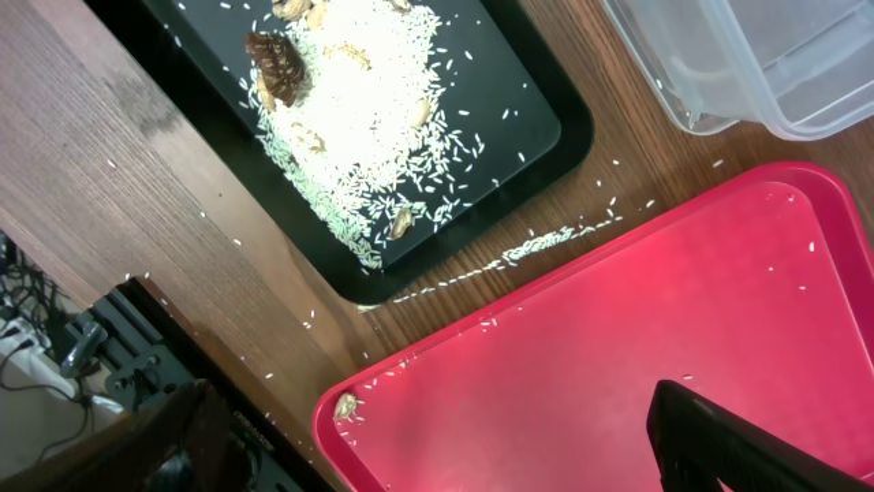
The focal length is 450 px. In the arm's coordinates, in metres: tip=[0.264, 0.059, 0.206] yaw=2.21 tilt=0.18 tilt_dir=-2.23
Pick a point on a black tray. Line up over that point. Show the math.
Black tray: at (186, 70)
Spot straight below the gripper: (452, 208)
Offset right in the image: about -0.171 m
Offset up in the image: about 0.087 m
Image right, in the arm's axes = (cos(yaw), sin(yaw)) = (cos(2.21), sin(2.21)) = (-0.597, 0.803)
Image up, in the arm's axes = (-sin(yaw), cos(yaw)) = (-0.803, -0.597)
Move = offset right * image right + offset up * image up = -0.171 * (-0.597, 0.803) + 0.087 * (-0.803, -0.597) = (0.032, -0.189) m
Target = tip + move = (0.264, 0.059) + (0.032, -0.189) = (0.296, -0.130) m
Distance to move = sqrt(0.032^2 + (-0.189)^2) = 0.192 m
Lined up to begin with (within 0.02 m)? 0.192 >= 0.02, so no
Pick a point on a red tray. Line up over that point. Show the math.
Red tray: at (717, 302)
Spot straight below the gripper: (452, 208)
Offset right in the image: about 0.191 m
Offset up in the image: about -0.063 m
Image right, in the arm's axes = (cos(yaw), sin(yaw)) = (cos(2.21), sin(2.21)) = (-0.597, 0.803)
Image up, in the arm's axes = (-sin(yaw), cos(yaw)) = (-0.803, -0.597)
Move = offset right * image right + offset up * image up = 0.191 * (-0.597, 0.803) + (-0.063) * (-0.803, -0.597) = (-0.063, 0.191) m
Target = tip + move = (0.264, 0.059) + (-0.063, 0.191) = (0.201, 0.250) m
Distance to move = sqrt((-0.063)^2 + 0.191^2) = 0.201 m
Lined up to begin with (within 0.02 m)? 0.201 >= 0.02, so no
